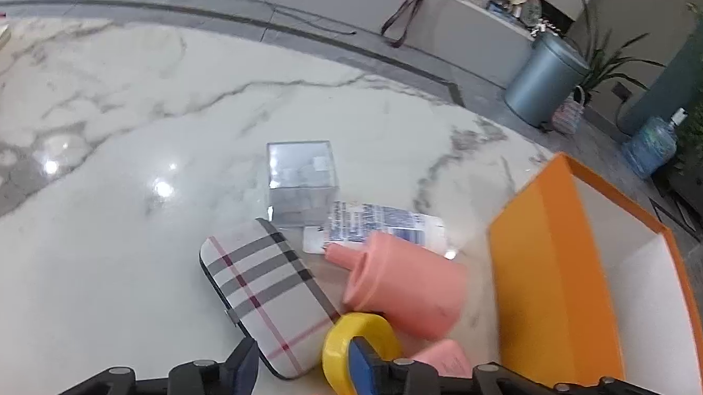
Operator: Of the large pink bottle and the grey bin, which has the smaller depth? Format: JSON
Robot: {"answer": "large pink bottle"}
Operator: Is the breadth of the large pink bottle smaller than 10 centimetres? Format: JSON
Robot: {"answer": true}
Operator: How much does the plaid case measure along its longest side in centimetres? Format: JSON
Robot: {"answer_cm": 10.1}
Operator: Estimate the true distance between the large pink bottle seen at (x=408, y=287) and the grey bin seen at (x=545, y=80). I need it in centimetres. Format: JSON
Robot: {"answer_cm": 161.3}
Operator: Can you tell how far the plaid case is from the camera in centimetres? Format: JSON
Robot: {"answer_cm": 23.8}
